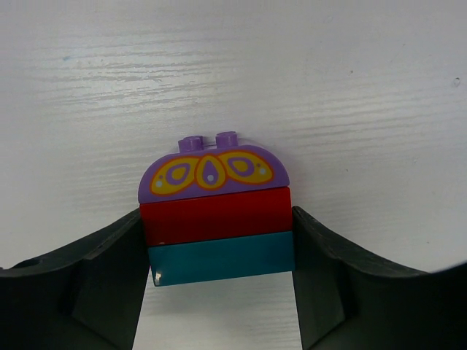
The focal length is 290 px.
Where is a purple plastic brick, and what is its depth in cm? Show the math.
Position in the image: (190, 146)
Opposite edges: (144, 172), (275, 157)
Apparent size = √((275 - 144)² + (172 - 157)²) = 132 px
Actual size ≈ 5.4 cm
Distance = focal length × actual size / apparent size = 290 × 5.4 / 132 = 11.9 cm
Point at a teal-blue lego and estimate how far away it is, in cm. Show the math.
Position in the image: (261, 254)
Opposite edges: (151, 267), (294, 251)
Apparent size = √((294 - 151)² + (267 - 251)²) = 144 px
Actual size ≈ 6.1 cm
Distance = focal length × actual size / apparent size = 290 × 6.1 / 144 = 12.3 cm
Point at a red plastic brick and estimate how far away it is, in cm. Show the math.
Position in the image: (241, 214)
Opposite edges: (144, 225), (290, 208)
Apparent size = √((290 - 144)² + (225 - 208)²) = 147 px
Actual size ≈ 6.1 cm
Distance = focal length × actual size / apparent size = 290 × 6.1 / 147 = 12.0 cm
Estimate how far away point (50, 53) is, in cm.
13.4
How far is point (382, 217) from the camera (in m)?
0.152
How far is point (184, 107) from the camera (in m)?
0.139
